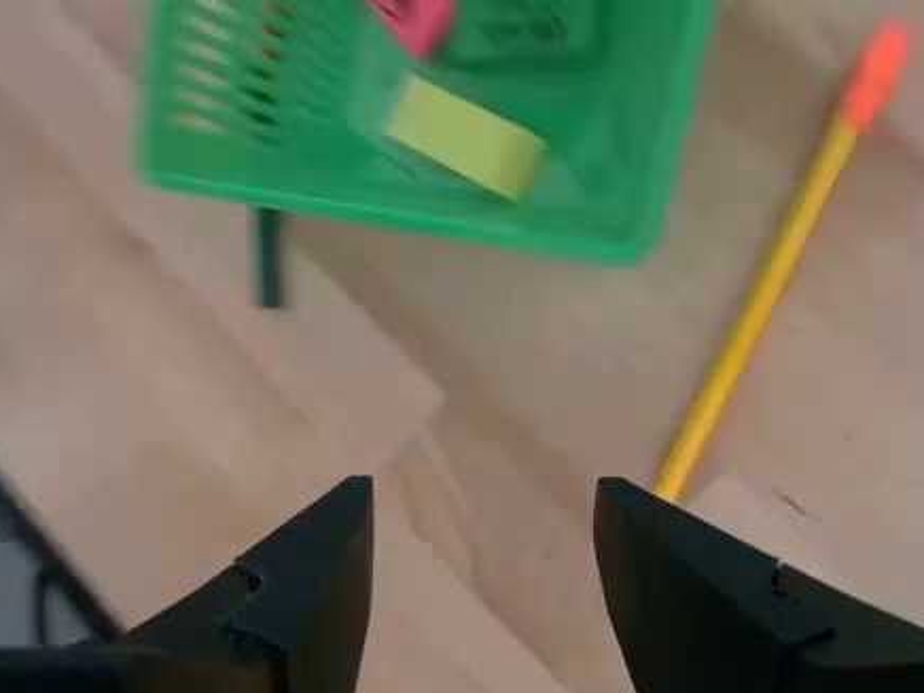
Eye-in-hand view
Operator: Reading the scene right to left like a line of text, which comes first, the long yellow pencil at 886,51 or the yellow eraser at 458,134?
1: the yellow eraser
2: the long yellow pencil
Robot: 2
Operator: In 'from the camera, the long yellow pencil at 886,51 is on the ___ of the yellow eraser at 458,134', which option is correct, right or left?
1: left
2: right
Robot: 2
